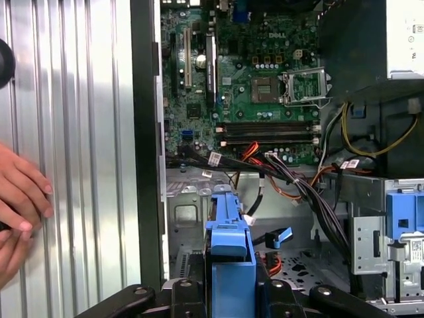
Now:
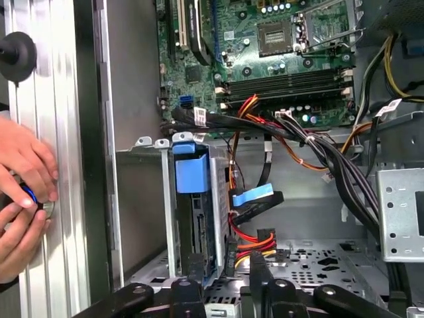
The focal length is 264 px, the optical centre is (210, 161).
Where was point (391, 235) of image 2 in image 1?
[358, 258]
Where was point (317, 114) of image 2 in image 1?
[293, 155]
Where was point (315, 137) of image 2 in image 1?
[299, 179]
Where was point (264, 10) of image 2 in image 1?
[257, 66]
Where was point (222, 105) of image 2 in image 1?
[222, 143]
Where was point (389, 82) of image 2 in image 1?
[345, 140]
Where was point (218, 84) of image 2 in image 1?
[217, 123]
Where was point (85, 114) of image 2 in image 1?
[141, 167]
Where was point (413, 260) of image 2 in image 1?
[369, 273]
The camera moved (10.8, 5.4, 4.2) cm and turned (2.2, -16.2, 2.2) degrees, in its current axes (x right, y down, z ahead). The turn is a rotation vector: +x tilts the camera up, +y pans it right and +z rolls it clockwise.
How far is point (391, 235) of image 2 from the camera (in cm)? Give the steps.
Same point in image 1: (358, 258)
Lens distortion: small
Corrected for the turn = (358, 258) rotated by (-2.2, 16.2, -2.2) degrees = (488, 287)
Parallax in x = 488 − 391 = 97 px
Pixels from centre = 488 − 210 = 278 px
Depth = (focal length × move right − pixels from centre × move ahead) / parallax = (264 × 10.8 − 278 × 4.2) / 97 = (2851.2 − 1167.6) / 97 = 1683.6 / 97 = 17.4 cm
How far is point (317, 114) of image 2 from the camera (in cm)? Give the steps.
Same point in image 1: (293, 155)
Lens distortion: small
Corrected for the turn = (293, 155) rotated by (-2.2, 16.2, -2.2) degrees = (386, 160)
Parallax in x = 386 − 317 = 69 px
Pixels from centre = 386 − 210 = 176 px
Depth = (focal length × move right − pixels from centre × move ahead) / parallax = (264 × 10.8 − 176 × 4.2) / 69 = (2851.2 − 739.2) / 69 = 2112 / 69 = 30.6 cm
